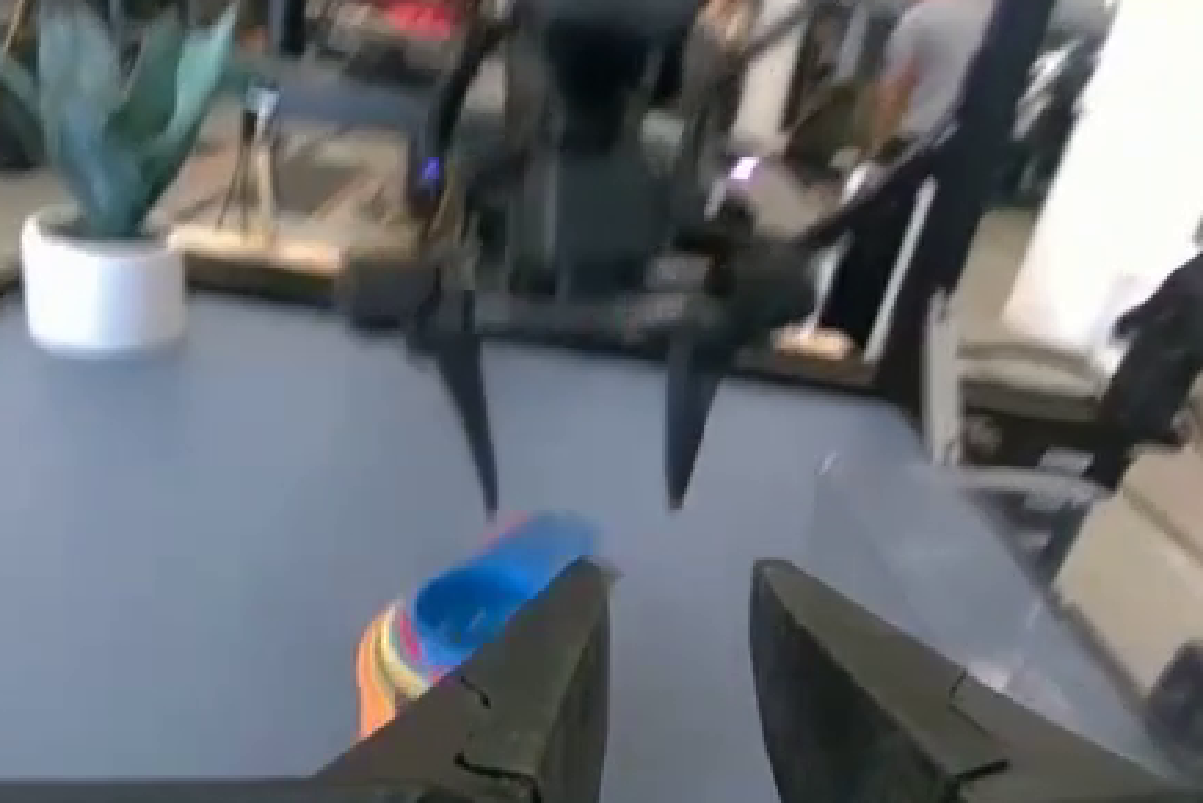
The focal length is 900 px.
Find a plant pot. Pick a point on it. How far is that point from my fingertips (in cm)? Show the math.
Where the fingertips would meet: at (683, 599), depth ≈ 11.0 cm
Plant pot: at (106, 293), depth ≈ 60.4 cm
Forward = object depth - fingertip depth = 60.4 - 11.0 = 49.4 cm
Right of the fingertips ≈ -34.6 cm
Down from the fingertips ≈ -12.0 cm
Distance = sqrt(forward^2 + right^2 + down^2) = sqrt(49.4^2 + (-34.6)^2 + (-12.0)^2) = 61.5 cm
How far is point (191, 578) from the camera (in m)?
0.425
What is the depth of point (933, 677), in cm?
7.4
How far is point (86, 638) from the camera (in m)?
0.379
